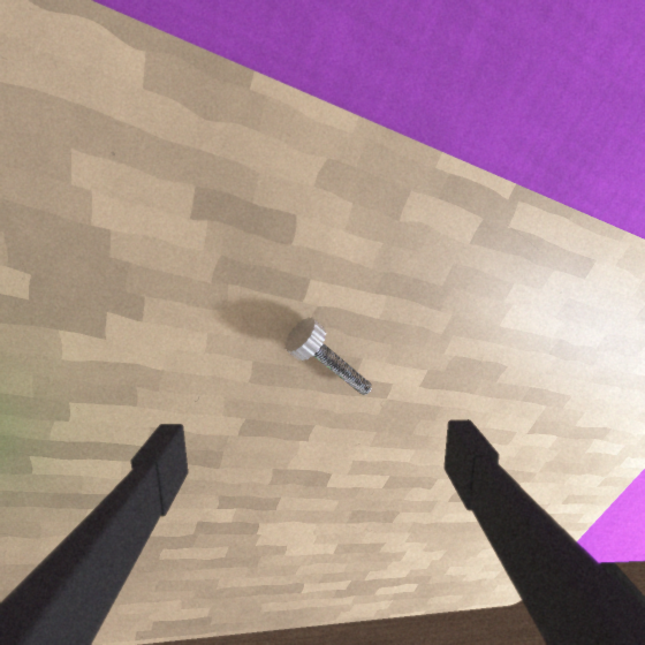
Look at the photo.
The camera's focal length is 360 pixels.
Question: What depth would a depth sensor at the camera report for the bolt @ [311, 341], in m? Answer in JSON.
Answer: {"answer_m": 0.156}

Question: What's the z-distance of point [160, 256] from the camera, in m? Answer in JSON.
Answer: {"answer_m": 0.143}

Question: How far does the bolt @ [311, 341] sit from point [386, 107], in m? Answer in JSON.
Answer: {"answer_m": 0.097}

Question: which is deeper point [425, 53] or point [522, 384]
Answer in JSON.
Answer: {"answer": "point [522, 384]"}

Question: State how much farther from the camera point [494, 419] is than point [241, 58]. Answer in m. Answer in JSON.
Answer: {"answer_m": 0.117}

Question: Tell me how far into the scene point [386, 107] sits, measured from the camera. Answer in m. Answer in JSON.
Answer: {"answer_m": 0.137}

